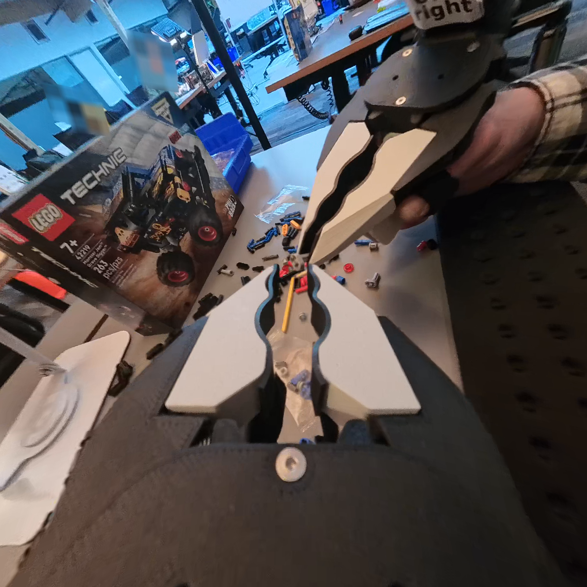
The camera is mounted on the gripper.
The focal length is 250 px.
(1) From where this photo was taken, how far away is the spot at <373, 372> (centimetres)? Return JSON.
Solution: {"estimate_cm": 7.2}
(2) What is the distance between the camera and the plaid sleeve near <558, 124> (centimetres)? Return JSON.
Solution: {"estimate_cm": 17.8}
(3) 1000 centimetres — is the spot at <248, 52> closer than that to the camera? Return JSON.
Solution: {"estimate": true}
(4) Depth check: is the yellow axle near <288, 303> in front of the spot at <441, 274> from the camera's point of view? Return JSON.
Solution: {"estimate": false}
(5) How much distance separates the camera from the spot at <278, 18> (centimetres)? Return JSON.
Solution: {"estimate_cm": 415.4}
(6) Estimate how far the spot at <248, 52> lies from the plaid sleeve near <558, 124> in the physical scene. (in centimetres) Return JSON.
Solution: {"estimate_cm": 680.0}
